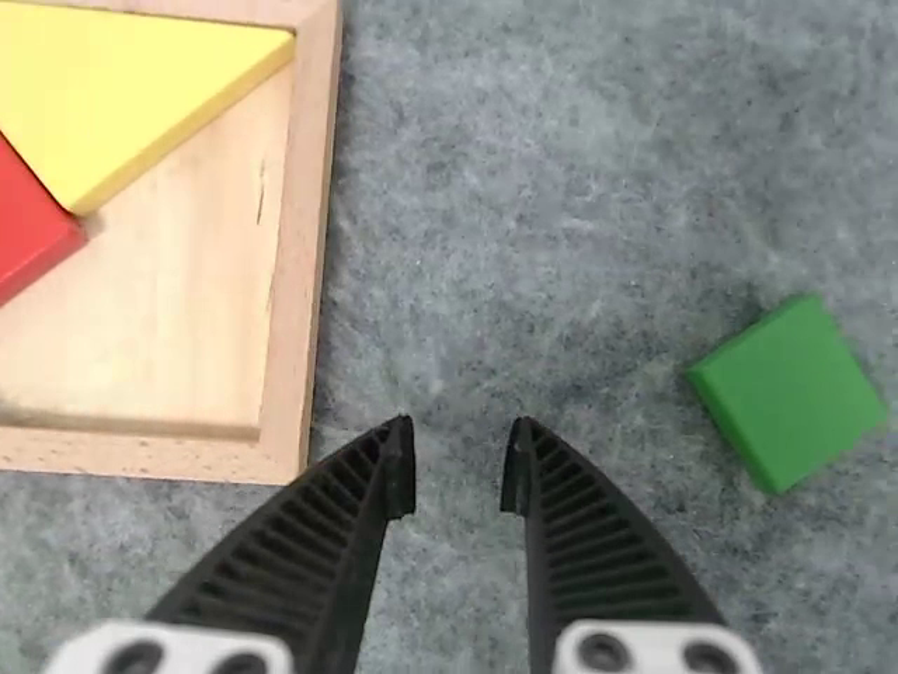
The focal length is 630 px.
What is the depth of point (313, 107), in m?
0.159
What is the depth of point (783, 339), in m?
0.159
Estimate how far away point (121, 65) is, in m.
0.159
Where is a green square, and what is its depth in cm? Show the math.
Position in the image: (785, 391)
Edge pixels: (745, 330), (832, 460)
Apparent size = √((832 − 745)² + (460 − 330)²) = 156 px
True size ≈ 3.8 cm
Depth = focal length × true size ÷ apparent size = 630 × 3.8 ÷ 156 = 15.3 cm
